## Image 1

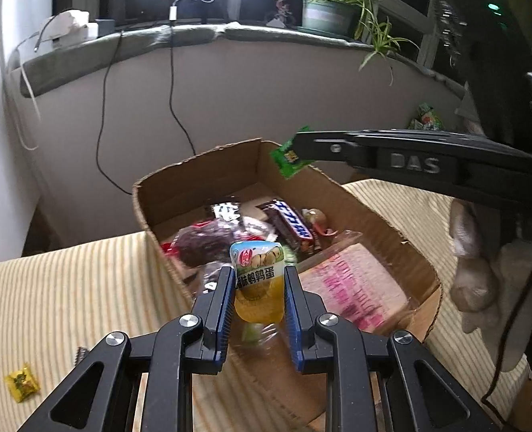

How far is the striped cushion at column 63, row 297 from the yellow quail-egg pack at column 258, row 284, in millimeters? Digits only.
211
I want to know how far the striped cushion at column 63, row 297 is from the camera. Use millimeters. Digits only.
172
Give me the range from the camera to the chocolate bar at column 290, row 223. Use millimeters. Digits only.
244
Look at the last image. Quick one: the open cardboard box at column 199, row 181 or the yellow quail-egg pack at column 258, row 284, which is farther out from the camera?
open cardboard box
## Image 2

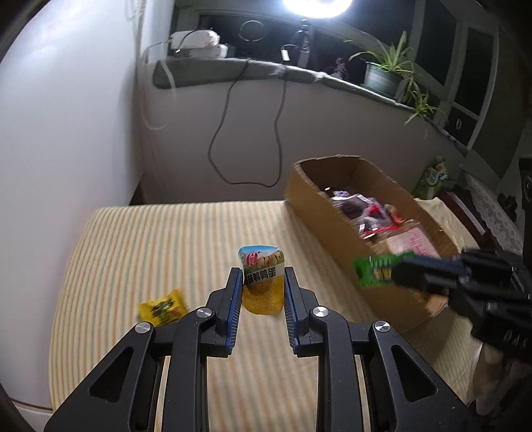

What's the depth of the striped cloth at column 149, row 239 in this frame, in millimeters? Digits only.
219
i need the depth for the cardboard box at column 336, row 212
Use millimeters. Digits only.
212
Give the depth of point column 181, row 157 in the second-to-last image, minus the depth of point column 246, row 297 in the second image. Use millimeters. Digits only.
424
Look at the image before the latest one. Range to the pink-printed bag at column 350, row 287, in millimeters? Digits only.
178
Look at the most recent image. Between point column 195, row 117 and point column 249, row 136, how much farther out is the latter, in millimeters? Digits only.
73
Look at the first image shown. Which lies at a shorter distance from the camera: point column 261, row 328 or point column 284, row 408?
point column 284, row 408
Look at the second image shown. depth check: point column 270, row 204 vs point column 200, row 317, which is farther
point column 270, row 204
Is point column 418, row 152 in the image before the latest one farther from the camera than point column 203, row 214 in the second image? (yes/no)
no
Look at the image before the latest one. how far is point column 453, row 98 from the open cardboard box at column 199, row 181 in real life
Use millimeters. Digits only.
1142
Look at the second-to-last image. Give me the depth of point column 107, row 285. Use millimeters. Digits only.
194
